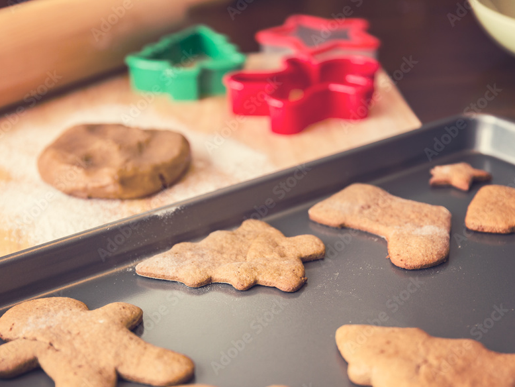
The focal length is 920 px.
Operator: Estimate the distance from the camera to the ball of dough. (in meters) Number only.
Robot: 0.529
Operator: 0.4 m: is the green tree cookie cutter near column 185, row 64 farther than that from the camera?
Robot: yes
Operator: What's the depth of the spot at column 501, row 72 in this frame (meters)? Number only.
Robot: 0.712
Operator: is the spot at column 2, row 65 nearer to camera compared to the spot at column 447, row 287
Robot: no
Operator: depth from camera for the spot at column 320, row 289
(in meters) Number only.
Robot: 0.453
